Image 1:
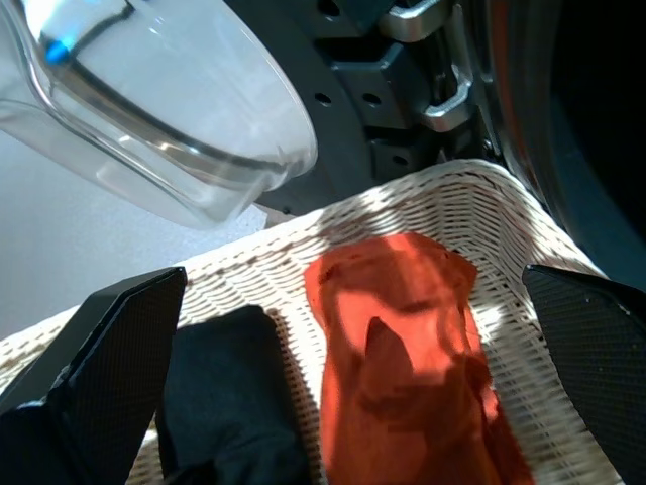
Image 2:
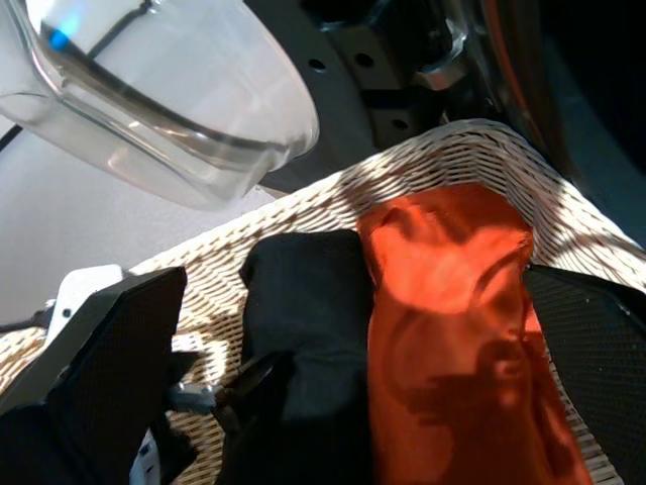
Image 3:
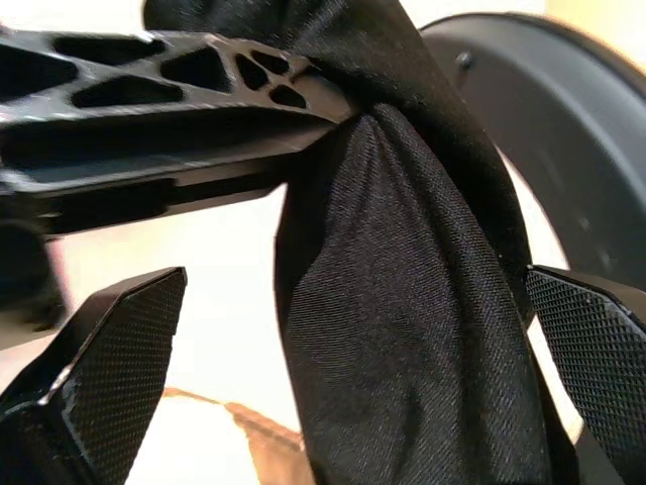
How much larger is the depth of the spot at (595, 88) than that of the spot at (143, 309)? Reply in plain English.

Estimated 80mm.

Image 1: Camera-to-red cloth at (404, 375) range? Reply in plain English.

222mm, roughly.

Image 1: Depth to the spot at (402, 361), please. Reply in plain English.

Its depth is about 225mm.

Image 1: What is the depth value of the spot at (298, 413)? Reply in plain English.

Close to 258mm.

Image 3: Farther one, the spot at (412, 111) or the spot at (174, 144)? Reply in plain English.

The spot at (412, 111), I'd say.

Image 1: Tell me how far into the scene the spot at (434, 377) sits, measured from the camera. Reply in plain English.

218mm or so.

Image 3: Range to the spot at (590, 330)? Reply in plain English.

The spot at (590, 330) sits about 78mm away.

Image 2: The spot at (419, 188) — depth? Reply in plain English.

254mm or so.

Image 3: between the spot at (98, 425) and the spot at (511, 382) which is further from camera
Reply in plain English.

The spot at (511, 382) is more distant.

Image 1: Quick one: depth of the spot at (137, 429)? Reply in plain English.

The spot at (137, 429) sits about 80mm away.

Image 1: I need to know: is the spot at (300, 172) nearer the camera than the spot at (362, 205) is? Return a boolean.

False

